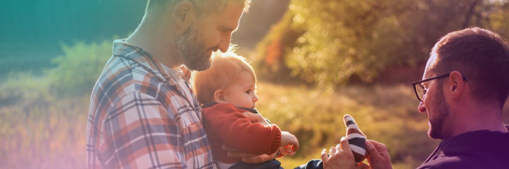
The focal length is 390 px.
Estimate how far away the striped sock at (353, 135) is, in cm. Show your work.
Opposite edges: (345, 114), (363, 160)
Actual size ≈ 29.9 cm
Size in the image = √((363 - 345)² + (160 - 114)²) = 49 px
Depth = focal length · actual size / size in the image = 390 · 29.9 / 49 = 238.0 cm
